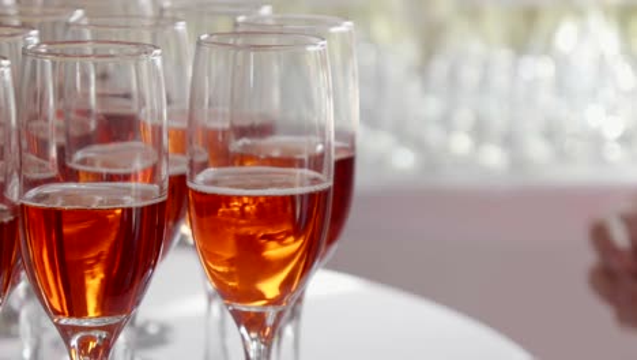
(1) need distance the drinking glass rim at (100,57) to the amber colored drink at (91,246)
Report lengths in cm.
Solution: ~6.6cm
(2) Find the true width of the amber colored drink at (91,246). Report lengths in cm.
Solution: ~5.3cm
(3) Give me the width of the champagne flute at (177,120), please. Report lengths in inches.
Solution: ~2.3in
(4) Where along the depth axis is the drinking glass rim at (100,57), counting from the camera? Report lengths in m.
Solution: ~0.753m
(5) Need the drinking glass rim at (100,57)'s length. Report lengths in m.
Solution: ~0.049m
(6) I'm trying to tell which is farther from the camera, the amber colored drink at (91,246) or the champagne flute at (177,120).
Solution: the champagne flute
